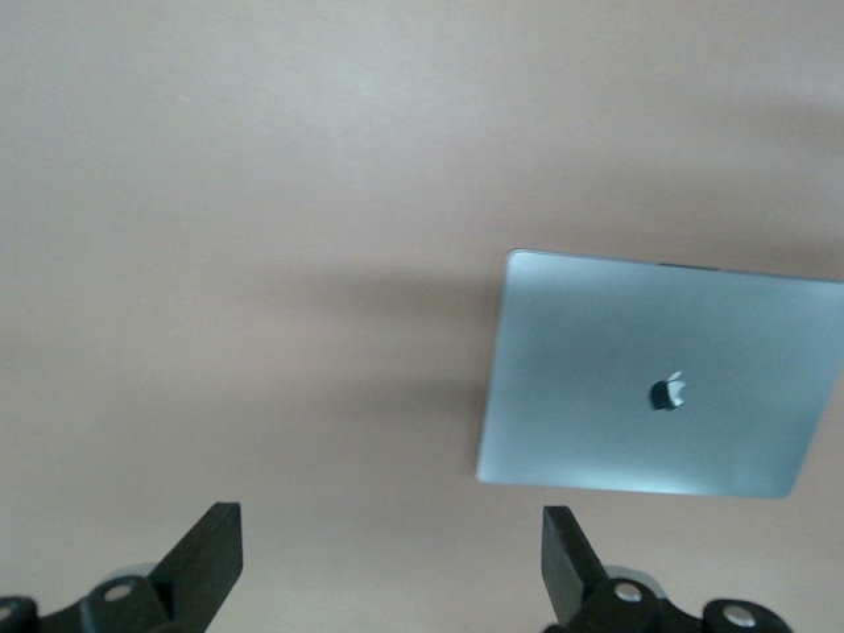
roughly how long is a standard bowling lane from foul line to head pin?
It's about 18.3 m, or 60 feet.
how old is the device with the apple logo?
Can't tell its age from a photo.
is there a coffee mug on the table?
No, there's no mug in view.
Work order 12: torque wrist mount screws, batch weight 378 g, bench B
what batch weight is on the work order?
378 g
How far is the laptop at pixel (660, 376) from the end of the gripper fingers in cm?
The laptop at pixel (660, 376) is 34.7 centimeters away.
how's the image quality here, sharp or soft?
A bit soft and grainy
